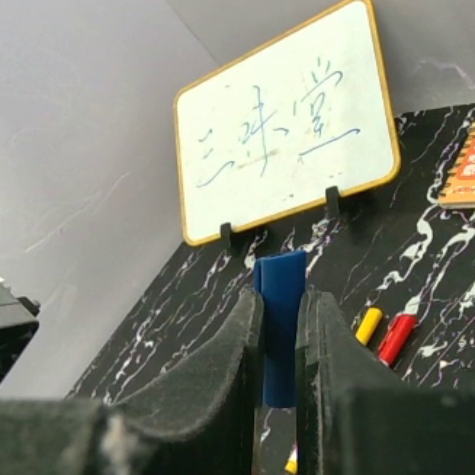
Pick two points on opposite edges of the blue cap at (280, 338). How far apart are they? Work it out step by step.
Physical size ≈ 4.0 cm
Edges: (280, 254), (280, 407)
Apparent size = 407 − 254 = 153 px
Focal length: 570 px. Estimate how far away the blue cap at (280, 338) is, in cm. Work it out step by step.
Depth = focal length × physical size / apparent size = 570 × 4.0 / 153 = 14.9 cm
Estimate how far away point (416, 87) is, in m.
0.655
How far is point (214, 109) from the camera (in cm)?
70.4
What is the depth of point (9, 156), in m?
0.666
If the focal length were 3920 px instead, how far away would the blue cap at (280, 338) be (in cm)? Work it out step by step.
Depth = focal length × physical size / apparent size = 3920 × 4.0 / 153 = 102.5 cm
